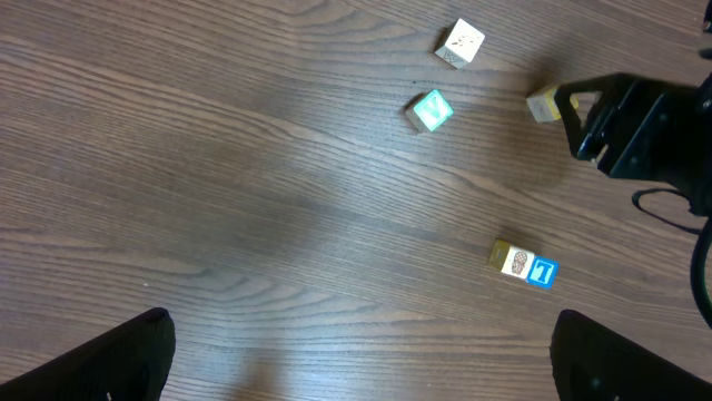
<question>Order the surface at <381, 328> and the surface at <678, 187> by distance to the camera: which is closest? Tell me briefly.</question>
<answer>Should be the surface at <678, 187>.</answer>
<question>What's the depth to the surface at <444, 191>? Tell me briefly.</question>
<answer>The surface at <444, 191> sits about 38.6cm away.</answer>
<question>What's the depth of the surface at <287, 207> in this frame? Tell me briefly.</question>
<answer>The surface at <287, 207> sits about 36.4cm away.</answer>
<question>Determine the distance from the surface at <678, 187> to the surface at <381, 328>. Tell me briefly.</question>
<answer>Roughly 28.7cm.</answer>
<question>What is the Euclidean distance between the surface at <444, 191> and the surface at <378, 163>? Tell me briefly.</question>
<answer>Roughly 7.7cm.</answer>
